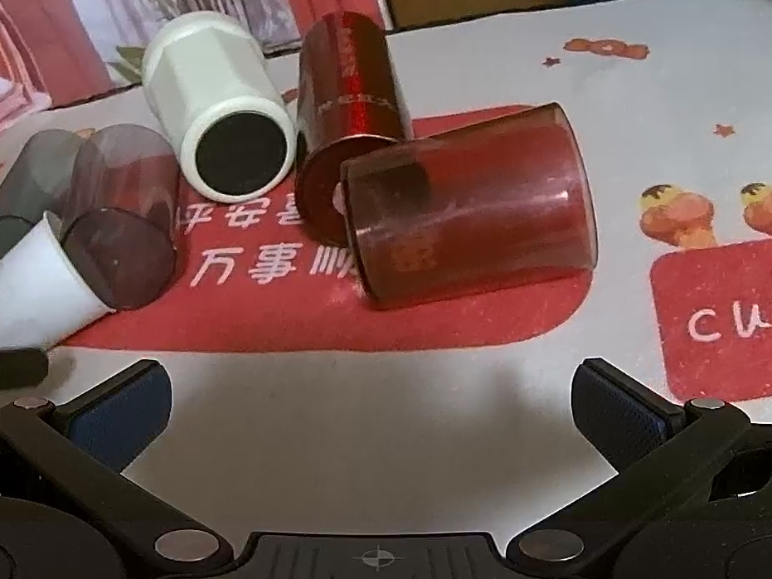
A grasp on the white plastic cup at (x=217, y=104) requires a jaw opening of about 7 centimetres.
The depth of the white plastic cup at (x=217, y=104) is 32 centimetres.
